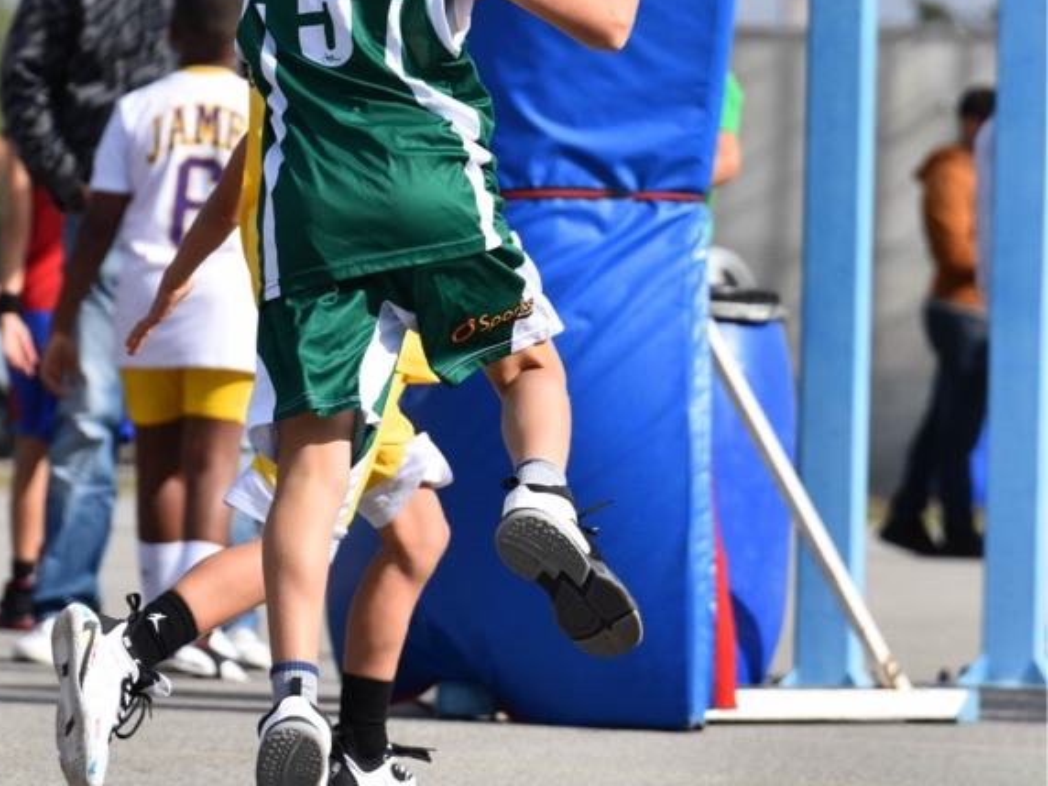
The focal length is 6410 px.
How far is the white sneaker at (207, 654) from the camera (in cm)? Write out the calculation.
Edges: (167, 662), (246, 672)
Physical size parallel to the image plane: about 21.3 cm
Size in pixels = sqrt((246 - 167)^2 + (672 - 662)^2) = 80 px
Distance from the camera = focal length * physical size / size in pixels = 6410 * 21.3 / 80 = 1706.7 cm
